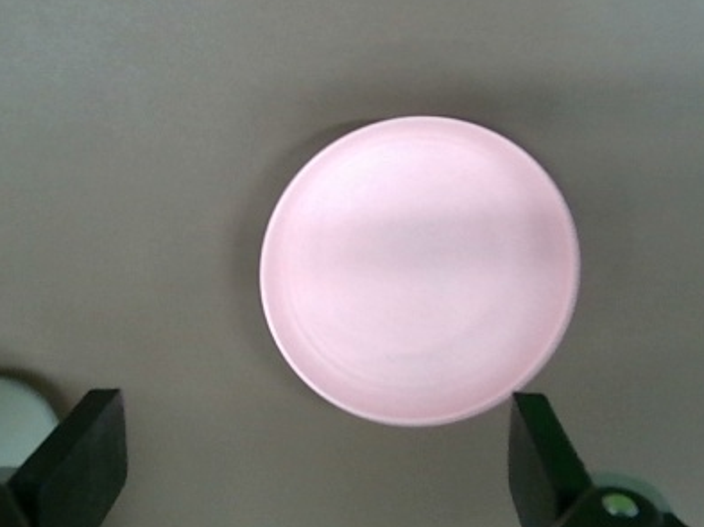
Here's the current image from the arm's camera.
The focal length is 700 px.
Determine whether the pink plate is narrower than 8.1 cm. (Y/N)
N
